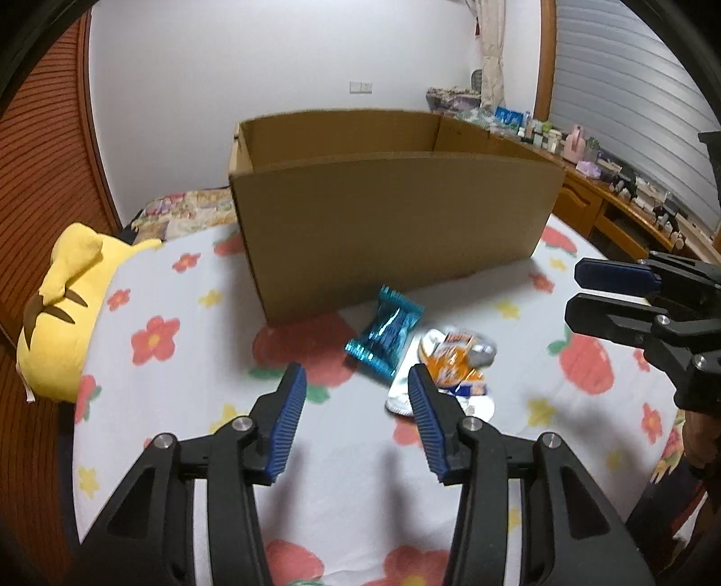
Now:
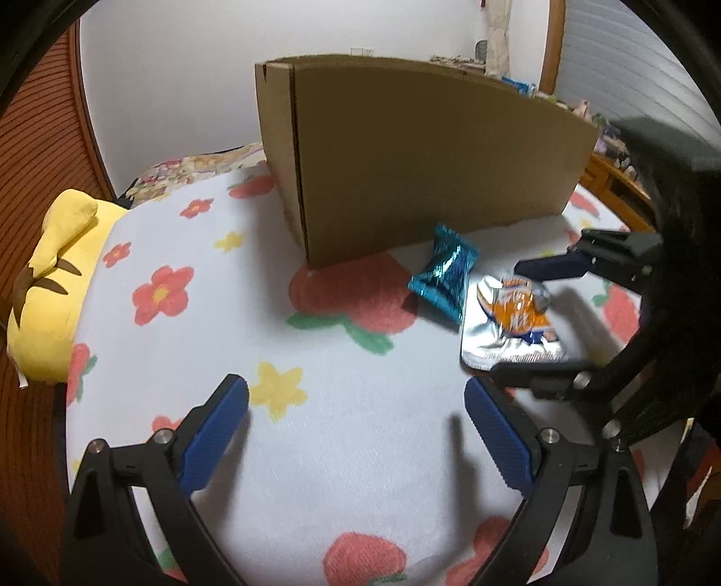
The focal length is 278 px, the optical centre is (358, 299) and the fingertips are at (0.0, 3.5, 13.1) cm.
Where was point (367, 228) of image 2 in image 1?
[314, 295]
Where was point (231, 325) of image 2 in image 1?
[206, 372]
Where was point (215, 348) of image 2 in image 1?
[193, 391]
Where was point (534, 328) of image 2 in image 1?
[463, 382]
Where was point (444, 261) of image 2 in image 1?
[381, 324]
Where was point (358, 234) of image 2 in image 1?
[308, 301]
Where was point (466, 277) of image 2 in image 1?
[405, 336]
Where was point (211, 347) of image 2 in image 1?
[190, 389]
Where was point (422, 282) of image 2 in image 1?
[358, 345]
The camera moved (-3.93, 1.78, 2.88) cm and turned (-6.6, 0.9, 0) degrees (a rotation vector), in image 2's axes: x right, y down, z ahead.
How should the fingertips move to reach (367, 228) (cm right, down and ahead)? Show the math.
Same point in image 1: (314, 295)
Lens distortion: small
Corrected for the turn = (314, 295) rotated by (6.6, -0.9, 0) degrees = (309, 263)
Parallax in x = 309 − 367 = -58 px
Pixels from centre = 309 − 358 = -49 px
Depth = (focal length × move right − pixels from centre × move ahead) ÷ parallax = (278 × (-3.93) − (-49) × 2.88) ÷ (-58) = (-1092.54 − (-141.12)) ÷ (-58) = -951.42 ÷ (-58) = 16.4 cm
Right of the camera = (x − centre x) × depth ÷ focal length = (367 − 358) × 16.4 ÷ 278 = 0.5 cm
Down from the camera = (y − centre y) × depth ÷ focal length = (228 − 299) × 16.4 ÷ 278 = -4.2 cm
Offset = (right, down, depth) − fingertips = (0.5, -4.2, 16.4) − (0.0, 3.5, 13.1) = (0.5, -7.7, 3.3) cm
Between the fingers? no
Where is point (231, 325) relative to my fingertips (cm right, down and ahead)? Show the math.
Same point in image 1: (206, 372)
Lens distortion: too large to triangulate
Depth ≈ 14.8 cm
Right of the camera ≈ -7.4 cm
Down from the camera ≈ 1.5 cm
Offset = (right, down, depth) − fingertips = (-7.4, 1.5, 14.8) − (0.0, 3.5, 13.1) = (-7.4, -2.0, 1.7) cm
Between the fingers? no
